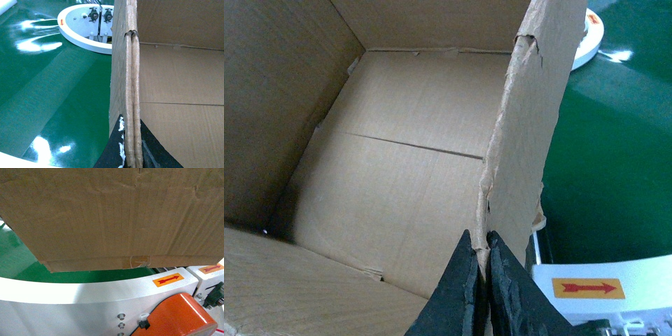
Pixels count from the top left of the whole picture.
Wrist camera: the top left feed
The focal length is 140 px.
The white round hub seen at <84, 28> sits 81 centimeters from the camera.
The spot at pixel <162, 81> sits 30 centimeters from the camera.
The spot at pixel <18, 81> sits 51 centimeters from the camera.
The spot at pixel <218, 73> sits 33 centimeters from the camera.
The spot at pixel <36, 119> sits 43 centimeters from the camera.
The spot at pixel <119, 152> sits 6 centimeters from the camera.
